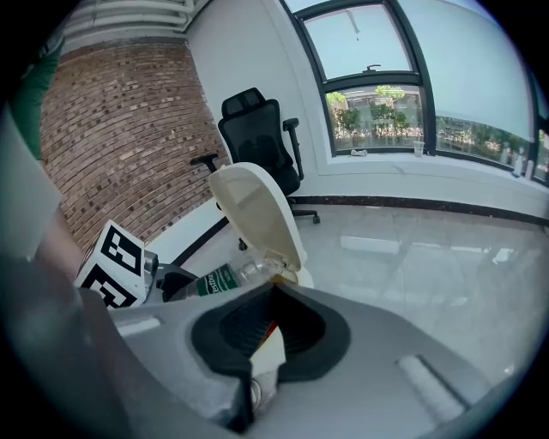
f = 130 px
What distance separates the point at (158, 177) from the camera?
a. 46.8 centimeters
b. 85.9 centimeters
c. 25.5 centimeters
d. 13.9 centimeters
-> b. 85.9 centimeters
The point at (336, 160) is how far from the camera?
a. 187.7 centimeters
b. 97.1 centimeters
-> b. 97.1 centimeters
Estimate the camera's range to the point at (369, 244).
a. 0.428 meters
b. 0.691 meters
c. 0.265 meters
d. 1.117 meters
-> b. 0.691 meters
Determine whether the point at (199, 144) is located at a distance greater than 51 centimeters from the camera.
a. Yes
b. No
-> a. Yes
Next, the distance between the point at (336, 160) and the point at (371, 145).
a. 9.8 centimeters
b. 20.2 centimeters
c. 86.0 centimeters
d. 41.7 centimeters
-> d. 41.7 centimeters
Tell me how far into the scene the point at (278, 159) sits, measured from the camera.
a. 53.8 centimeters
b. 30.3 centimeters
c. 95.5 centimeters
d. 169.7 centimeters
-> c. 95.5 centimeters
